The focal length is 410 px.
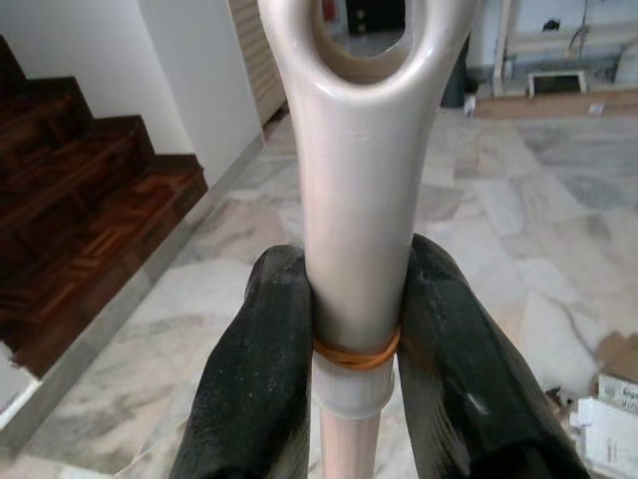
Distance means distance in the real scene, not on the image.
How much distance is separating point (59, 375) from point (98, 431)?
7.83 inches

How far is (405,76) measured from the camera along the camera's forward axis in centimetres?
5.7

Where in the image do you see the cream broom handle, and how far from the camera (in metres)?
(359, 200), 0.065 metres

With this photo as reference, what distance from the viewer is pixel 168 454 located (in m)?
0.888

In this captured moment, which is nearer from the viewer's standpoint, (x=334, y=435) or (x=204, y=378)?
(x=204, y=378)

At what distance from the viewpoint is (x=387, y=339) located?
0.281 ft

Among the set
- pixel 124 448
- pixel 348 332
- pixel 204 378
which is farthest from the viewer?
pixel 124 448

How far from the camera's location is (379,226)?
0.068m

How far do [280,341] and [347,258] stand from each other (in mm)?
19

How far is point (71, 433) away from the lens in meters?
0.965

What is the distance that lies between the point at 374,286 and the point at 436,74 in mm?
38

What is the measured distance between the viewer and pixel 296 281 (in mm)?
74

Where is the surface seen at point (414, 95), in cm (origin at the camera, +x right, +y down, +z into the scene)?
(1.3, -2.1, 5.8)

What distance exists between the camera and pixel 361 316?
0.079 metres

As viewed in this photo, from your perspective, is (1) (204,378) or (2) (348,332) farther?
(2) (348,332)

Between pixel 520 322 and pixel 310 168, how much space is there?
1088 mm

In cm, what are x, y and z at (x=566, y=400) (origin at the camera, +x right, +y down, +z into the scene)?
(50.3, 33.2, 82.3)

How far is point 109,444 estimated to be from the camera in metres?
0.927
